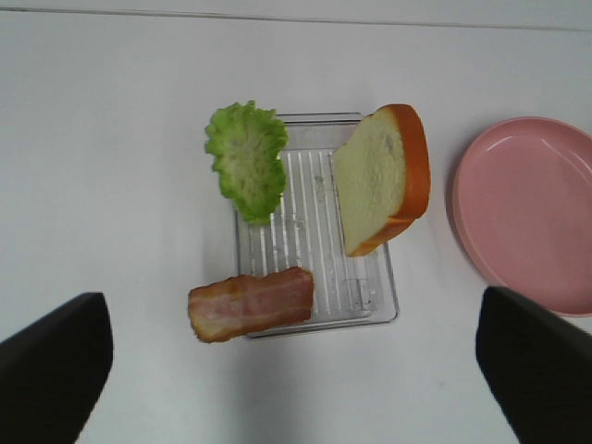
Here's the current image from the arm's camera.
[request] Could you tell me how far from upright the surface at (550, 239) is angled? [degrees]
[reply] About 89°
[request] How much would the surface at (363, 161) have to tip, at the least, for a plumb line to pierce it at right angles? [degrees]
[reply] About 85°
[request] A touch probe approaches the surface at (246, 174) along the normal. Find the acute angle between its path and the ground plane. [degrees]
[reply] About 34°
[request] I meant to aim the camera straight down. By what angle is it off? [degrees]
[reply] About 18°
